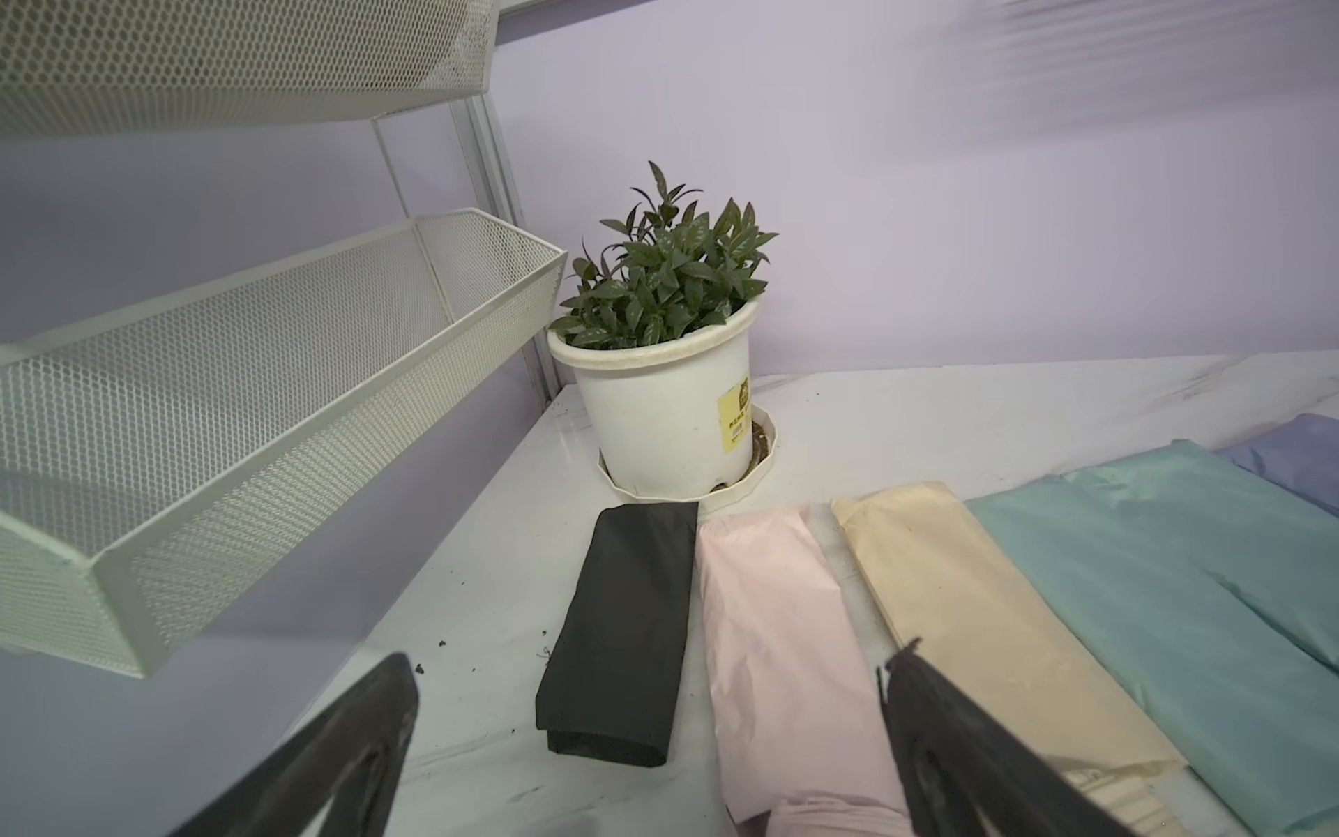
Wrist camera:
Prompt: Which one is deeper in the image, the plant pot at column 667, row 420 or the black sleeve at column 623, row 637?
(a) the plant pot (b) the black sleeve
Response: a

Prompt: I'd like to know the width of the black sleeve at column 623, row 637.
(a) 1.7 cm (b) 3.6 cm (c) 7.5 cm
Response: c

Prompt: What is the depth value of the table at column 471, row 616?
(a) 33.7 cm (b) 68.9 cm
Response: a

